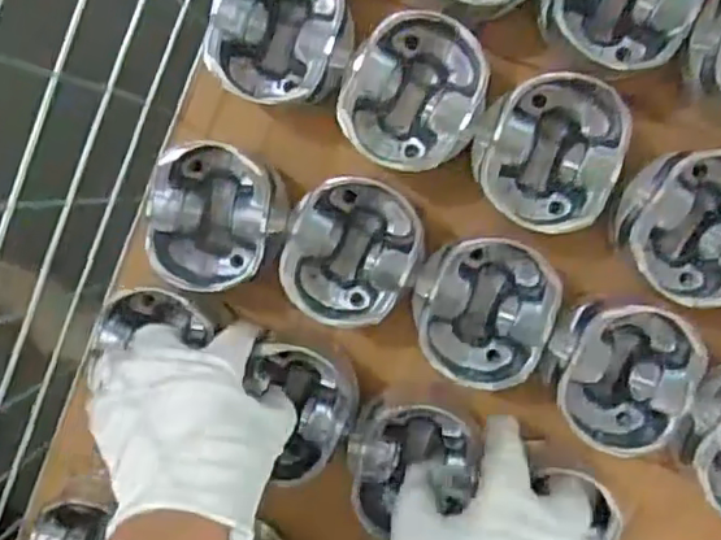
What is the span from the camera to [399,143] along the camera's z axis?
1.481 ft

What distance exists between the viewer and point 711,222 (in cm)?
45.1

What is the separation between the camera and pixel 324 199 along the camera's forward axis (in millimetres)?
443

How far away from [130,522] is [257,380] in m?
0.116

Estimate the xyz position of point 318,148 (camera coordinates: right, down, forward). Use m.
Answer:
(-0.026, -0.075, 0.469)

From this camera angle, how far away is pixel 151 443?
0.381m

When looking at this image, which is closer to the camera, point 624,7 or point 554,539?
point 554,539

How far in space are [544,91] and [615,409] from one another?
0.634 ft

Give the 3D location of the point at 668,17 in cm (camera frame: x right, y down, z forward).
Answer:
(16.0, -13.1, 40.4)

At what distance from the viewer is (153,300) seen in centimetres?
46.9

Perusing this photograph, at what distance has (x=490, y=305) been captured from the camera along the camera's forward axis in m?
0.469

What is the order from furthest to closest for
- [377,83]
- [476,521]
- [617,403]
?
[617,403] > [377,83] > [476,521]

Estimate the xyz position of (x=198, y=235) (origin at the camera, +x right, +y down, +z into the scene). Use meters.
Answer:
(-0.099, -0.021, 0.460)

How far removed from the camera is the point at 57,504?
0.470m

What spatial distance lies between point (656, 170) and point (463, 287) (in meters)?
0.129

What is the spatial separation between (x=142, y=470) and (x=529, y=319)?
22.4 cm

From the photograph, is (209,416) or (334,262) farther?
(334,262)

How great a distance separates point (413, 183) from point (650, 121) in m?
0.141

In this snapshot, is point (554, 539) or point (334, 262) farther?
point (334, 262)

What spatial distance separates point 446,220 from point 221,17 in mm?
175

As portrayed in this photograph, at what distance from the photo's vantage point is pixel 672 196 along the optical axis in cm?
42.1

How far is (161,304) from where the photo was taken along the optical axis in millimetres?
470

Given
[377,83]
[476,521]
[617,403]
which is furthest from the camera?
[617,403]
